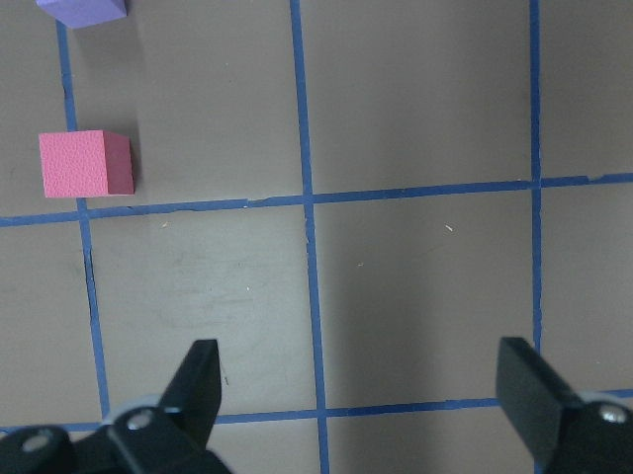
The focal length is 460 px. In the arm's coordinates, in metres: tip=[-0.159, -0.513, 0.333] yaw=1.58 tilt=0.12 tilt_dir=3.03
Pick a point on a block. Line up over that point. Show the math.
Block: at (86, 163)
Spot straight below the gripper: (339, 244)
Error right in the image ≈ -0.231 m
Error up in the image ≈ 0.085 m
Image right, in the arm's axes = (cos(yaw), sin(yaw)) = (cos(1.58), sin(1.58)) = (-0.009, 1.000)
Image up, in the arm's axes = (-sin(yaw), cos(yaw)) = (-1.000, -0.009)
Move = error right × image right + error up × image up = -0.231 × (-0.009, 1.000) + 0.085 × (-1.000, -0.009) = (-0.083, -0.232) m
New position = tip + move = (-0.159, -0.513) + (-0.083, -0.232) = (-0.242, -0.745) m
Distance to move = √((-0.083)² + (-0.232)²) = 0.246 m
Lined up before the move (within 0.02 m)? 0.246 ≥ 0.02, so no
